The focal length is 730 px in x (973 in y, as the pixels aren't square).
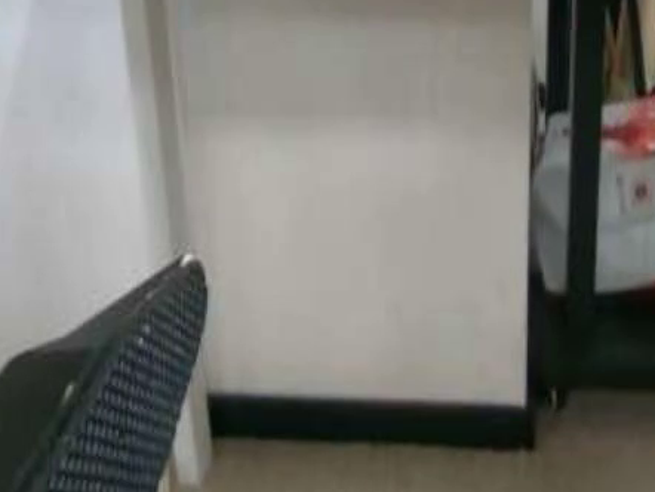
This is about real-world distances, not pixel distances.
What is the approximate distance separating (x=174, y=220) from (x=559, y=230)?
0.550m

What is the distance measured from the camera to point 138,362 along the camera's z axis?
0.099 m

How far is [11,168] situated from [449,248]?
0.572 metres

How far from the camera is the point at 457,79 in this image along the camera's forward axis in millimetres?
844

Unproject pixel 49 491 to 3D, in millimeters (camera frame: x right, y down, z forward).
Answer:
(-28, 19, 80)

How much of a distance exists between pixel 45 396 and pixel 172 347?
0.021m

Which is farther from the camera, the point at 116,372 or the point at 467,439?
the point at 467,439

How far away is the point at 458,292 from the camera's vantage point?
914 millimetres

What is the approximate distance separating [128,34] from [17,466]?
762 mm

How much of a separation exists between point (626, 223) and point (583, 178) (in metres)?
0.100

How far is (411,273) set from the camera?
3.020 ft

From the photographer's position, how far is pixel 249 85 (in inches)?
35.38

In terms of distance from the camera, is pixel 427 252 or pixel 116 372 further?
pixel 427 252

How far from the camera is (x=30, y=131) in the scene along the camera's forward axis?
97.8 cm

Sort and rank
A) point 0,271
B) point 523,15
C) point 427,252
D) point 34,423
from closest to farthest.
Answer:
point 34,423 < point 523,15 < point 427,252 < point 0,271

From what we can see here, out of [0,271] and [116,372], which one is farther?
[0,271]

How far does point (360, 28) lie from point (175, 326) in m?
0.773

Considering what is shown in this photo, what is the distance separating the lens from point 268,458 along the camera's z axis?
983 millimetres

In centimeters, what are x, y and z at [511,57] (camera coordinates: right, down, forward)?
(21.8, -16.7, 82.5)

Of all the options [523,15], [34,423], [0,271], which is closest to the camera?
[34,423]

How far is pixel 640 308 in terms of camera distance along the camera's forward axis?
1.058 metres

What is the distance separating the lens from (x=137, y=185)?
3.175 feet

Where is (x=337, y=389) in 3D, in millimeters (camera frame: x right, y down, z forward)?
(17, 143, 984)
